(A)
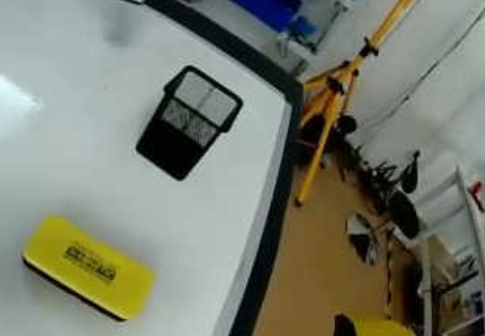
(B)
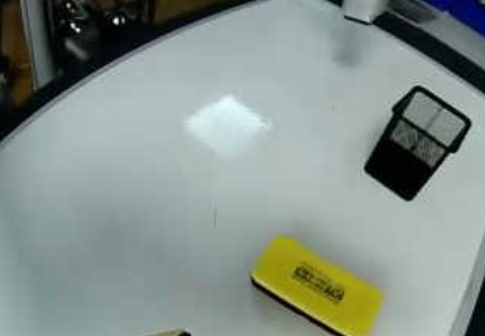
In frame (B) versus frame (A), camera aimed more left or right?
left
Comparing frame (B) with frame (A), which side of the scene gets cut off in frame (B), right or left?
right
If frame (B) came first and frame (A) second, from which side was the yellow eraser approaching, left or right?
right
